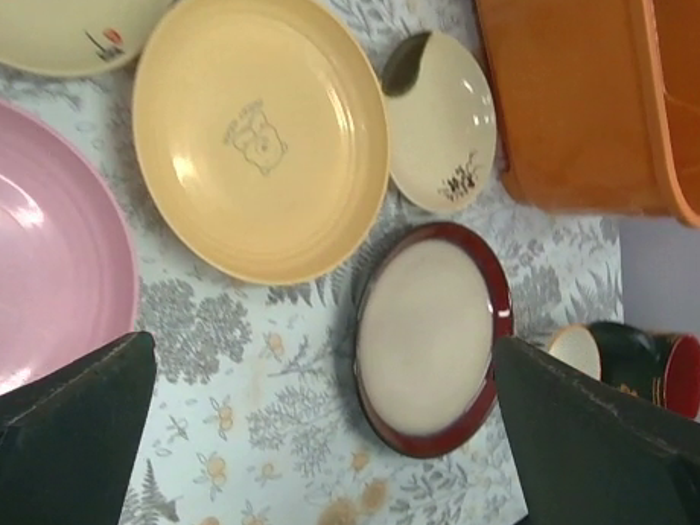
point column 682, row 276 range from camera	29.5 inches
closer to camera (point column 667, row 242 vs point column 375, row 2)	point column 375, row 2
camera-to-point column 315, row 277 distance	16.2 inches
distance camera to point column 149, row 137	13.8 inches
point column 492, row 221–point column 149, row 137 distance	13.9 inches
